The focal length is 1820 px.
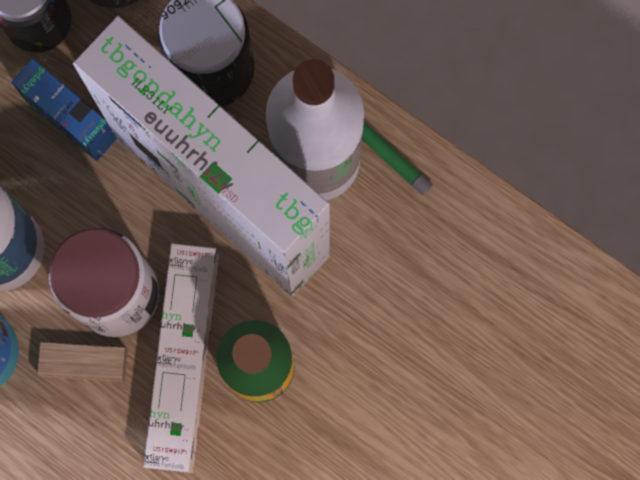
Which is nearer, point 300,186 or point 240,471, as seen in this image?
point 300,186

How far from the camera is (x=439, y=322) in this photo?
1.566 metres

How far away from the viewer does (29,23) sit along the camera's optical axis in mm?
1508

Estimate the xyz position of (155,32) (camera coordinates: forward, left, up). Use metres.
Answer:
(1.604, 0.145, 0.183)

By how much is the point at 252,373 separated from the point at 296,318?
150 millimetres

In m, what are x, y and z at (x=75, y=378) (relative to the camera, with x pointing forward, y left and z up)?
(1.552, 0.209, -0.118)

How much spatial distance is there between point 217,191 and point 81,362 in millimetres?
311

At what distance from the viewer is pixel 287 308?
5.147 ft

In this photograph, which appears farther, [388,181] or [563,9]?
[563,9]

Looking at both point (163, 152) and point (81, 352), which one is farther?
point (81, 352)

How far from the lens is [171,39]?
1463mm

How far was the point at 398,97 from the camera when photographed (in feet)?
7.534

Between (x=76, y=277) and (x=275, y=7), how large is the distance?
96.2 centimetres

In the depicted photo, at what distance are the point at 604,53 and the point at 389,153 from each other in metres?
0.805

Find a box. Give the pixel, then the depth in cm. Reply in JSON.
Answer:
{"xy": [181, 358], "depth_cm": 151.6}

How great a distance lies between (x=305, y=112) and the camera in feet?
4.373

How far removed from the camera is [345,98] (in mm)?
1371

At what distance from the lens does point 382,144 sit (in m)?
1.576
